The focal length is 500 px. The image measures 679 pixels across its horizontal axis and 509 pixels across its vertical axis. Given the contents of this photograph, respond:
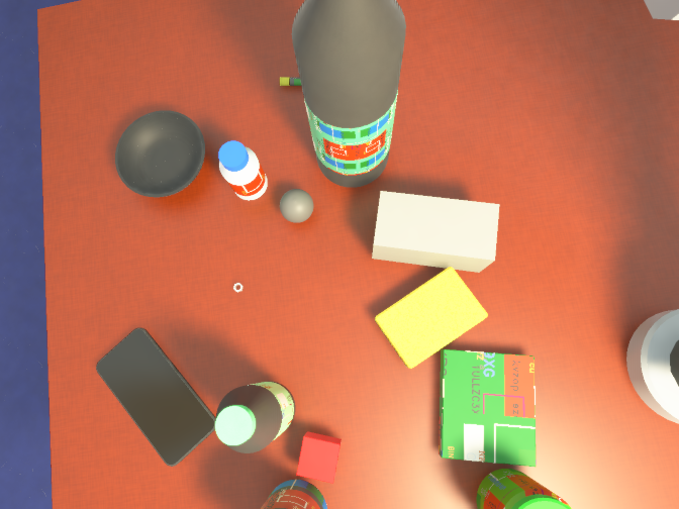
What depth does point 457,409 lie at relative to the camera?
524 millimetres

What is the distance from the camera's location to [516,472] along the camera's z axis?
50.9 cm

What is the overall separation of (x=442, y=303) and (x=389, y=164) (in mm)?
182

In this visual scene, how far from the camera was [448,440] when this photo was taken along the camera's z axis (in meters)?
0.517

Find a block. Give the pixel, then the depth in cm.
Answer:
(318, 456), 50.4 cm

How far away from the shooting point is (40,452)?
1.186 m

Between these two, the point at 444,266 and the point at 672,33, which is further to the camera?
the point at 672,33

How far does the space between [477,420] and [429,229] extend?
0.661ft

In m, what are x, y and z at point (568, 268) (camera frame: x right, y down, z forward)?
(0.254, 0.015, 0.573)

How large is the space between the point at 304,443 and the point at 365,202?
0.916 ft

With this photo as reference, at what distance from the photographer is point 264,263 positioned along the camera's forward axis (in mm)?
588

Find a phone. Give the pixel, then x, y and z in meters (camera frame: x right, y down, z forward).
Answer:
(157, 396), at (-0.206, 0.160, 0.551)

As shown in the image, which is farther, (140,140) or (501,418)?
(140,140)

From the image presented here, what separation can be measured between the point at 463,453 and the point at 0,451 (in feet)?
3.982

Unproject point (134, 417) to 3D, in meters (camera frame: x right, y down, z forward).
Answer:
(-0.230, 0.183, 0.547)

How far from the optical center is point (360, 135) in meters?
0.469

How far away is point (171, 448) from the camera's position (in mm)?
538

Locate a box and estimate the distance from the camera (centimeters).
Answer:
(487,407), 52.3 centimeters

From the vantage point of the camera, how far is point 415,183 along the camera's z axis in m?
0.602

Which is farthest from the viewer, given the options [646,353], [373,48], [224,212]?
[224,212]
